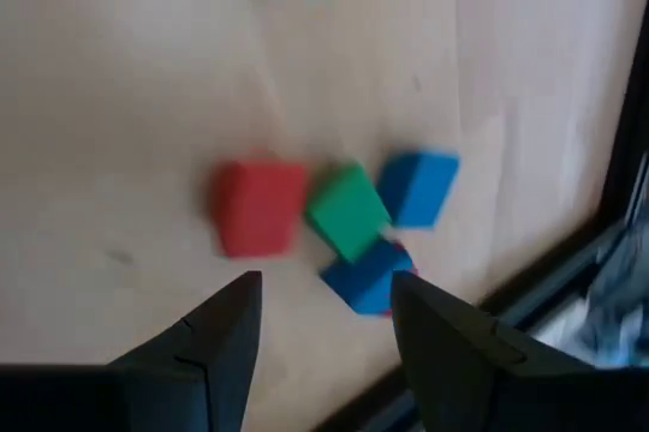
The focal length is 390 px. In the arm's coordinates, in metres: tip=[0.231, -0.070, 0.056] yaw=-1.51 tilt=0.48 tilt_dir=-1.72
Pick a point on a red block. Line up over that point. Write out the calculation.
Red block: pixel (258, 190)
Where the gripper would land: (256, 216)
Offset right in the picture ~ 0.002 m
Offset up in the picture ~ 0.010 m
Picture right, in the arm's axes = (cos(yaw), sin(yaw)) = (cos(-1.51), sin(-1.51)) = (0.061, -0.998)
Picture up, in the arm's axes = (-sin(yaw), cos(yaw)) = (0.998, 0.061)
Move = offset right * picture right + offset up * picture up = 0.002 * (0.061, -0.998) + 0.010 * (0.998, 0.061) = (0.010, -0.001) m
New position = tip + move = (0.231, -0.070) + (0.010, -0.001) = (0.241, -0.071) m
Distance to move = sqrt(0.010**2 + (-0.001)**2) = 0.010 m
Lined up before the move (within 0.02 m)? 0.010 < 0.02, so yes
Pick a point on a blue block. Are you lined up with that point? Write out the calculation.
Blue block: pixel (357, 281)
Where the gripper would land: (256, 216)
Offset right in the picture ~ 0.052 m
Offset up in the picture ~ -0.048 m
Picture right, in the arm's axes = (cos(yaw), sin(yaw)) = (cos(-1.51), sin(-1.51)) = (0.061, -0.998)
Picture up, in the arm's axes = (-sin(yaw), cos(yaw)) = (0.998, 0.061)
Move = offset right * picture right + offset up * picture up = 0.052 * (0.061, -0.998) + (-0.048) * (0.998, 0.061) = (-0.045, -0.055) m
New position = tip + move = (0.231, -0.070) + (-0.045, -0.055) = (0.186, -0.125) m
Distance to move = sqrt((-0.045)**2 + (-0.055)**2) = 0.071 m
Lined up (within 0.02 m)? 0.071 >= 0.02, so no
